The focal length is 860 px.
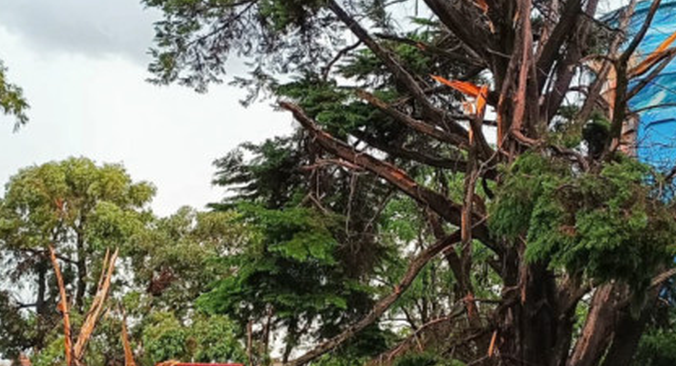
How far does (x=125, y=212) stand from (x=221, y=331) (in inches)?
380

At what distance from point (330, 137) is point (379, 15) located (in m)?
2.76

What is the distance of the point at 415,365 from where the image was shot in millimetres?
8980

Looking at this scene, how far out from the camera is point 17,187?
1176 inches

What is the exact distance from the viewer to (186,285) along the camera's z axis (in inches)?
1055

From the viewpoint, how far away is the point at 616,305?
12528 mm

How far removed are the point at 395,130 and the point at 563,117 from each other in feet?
11.2

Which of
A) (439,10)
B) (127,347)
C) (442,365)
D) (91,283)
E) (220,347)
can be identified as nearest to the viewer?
(127,347)

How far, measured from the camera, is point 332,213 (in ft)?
40.4

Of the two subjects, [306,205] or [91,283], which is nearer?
[306,205]

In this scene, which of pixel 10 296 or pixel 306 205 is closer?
pixel 306 205

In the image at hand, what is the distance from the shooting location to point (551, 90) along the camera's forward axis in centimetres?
1313

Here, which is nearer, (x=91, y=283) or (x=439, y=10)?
(x=439, y=10)

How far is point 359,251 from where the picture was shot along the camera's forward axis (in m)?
13.3

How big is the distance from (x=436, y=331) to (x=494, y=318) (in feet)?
2.76

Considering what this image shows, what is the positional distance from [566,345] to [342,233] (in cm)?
372

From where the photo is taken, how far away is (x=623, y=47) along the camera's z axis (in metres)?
15.7

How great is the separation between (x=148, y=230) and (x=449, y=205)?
1756cm

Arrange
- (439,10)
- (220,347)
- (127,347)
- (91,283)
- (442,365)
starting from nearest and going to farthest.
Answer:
(127,347) → (442,365) → (439,10) → (220,347) → (91,283)

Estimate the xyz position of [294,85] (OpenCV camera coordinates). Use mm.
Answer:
(-644, -1447, 12715)

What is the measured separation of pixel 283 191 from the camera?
13395 mm

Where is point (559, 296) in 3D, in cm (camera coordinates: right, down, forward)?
(332, 171, 1302)

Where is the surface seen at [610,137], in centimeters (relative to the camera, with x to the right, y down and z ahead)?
(322, -54, 1033)
